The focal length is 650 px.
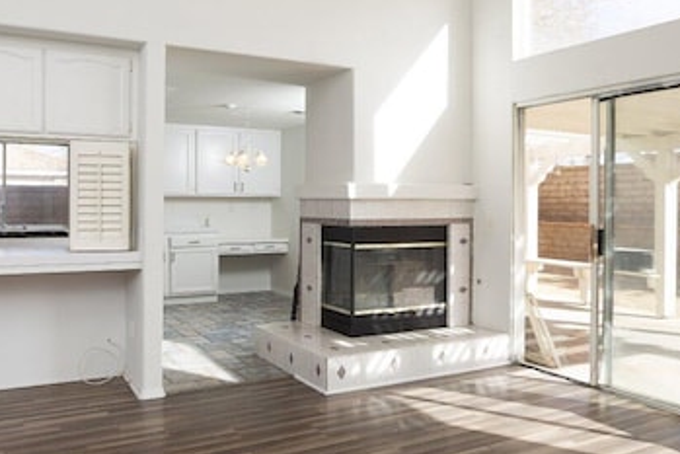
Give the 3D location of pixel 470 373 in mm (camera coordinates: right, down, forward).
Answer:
(973, 1079, 4934)

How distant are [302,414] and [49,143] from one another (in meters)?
2.38

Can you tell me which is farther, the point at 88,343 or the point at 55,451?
the point at 88,343

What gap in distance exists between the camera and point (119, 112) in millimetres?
4291

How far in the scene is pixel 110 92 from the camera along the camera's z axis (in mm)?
4253

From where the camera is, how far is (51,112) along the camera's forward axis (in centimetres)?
408

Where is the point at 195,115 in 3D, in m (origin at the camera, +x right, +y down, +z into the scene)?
(-1.84, -1.43, 8.12)

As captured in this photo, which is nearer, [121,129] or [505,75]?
[121,129]

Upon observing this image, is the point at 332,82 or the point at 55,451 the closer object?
the point at 55,451

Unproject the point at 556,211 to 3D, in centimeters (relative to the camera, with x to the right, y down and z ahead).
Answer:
(166, -13, 497)

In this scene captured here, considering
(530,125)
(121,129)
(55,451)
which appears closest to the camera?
(55,451)

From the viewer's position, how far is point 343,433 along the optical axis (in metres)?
3.69

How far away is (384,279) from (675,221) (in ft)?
6.86

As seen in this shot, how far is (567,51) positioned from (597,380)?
92.2 inches

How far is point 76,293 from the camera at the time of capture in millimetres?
4564

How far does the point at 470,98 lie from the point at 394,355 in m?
2.31

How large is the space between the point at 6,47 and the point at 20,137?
560 millimetres

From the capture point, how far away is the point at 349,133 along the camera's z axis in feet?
16.5

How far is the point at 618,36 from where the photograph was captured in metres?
4.26

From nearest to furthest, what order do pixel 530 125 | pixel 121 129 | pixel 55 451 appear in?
pixel 55 451 < pixel 121 129 < pixel 530 125

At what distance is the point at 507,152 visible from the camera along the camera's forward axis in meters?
5.14

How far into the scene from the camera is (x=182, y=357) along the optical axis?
5.26 m

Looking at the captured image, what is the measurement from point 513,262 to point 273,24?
260 centimetres
